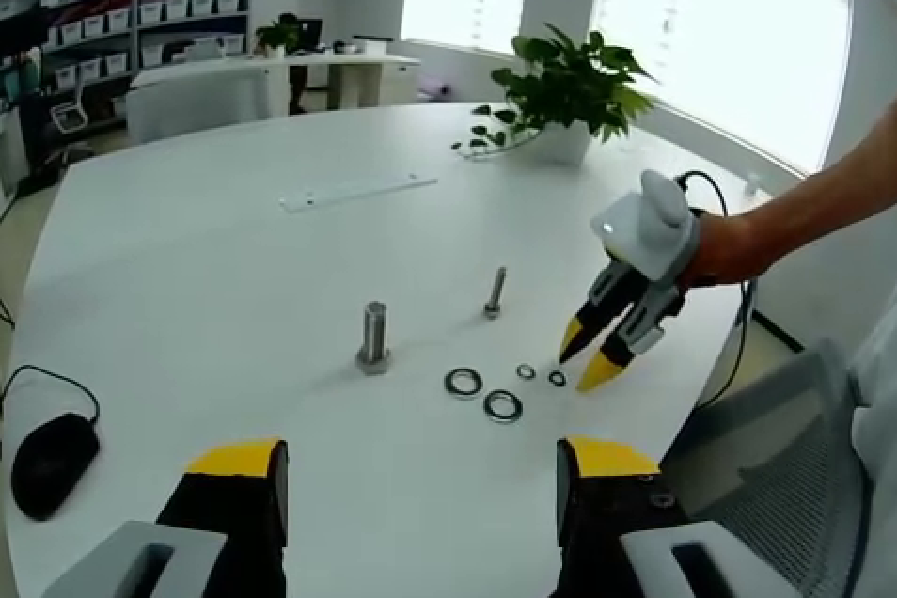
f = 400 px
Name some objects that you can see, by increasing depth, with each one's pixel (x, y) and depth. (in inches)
large metal bolt: [373, 358]; 14.1 in
green potted plant: [566, 94]; 33.9 in
green potted plant: [279, 38]; 103.8 in

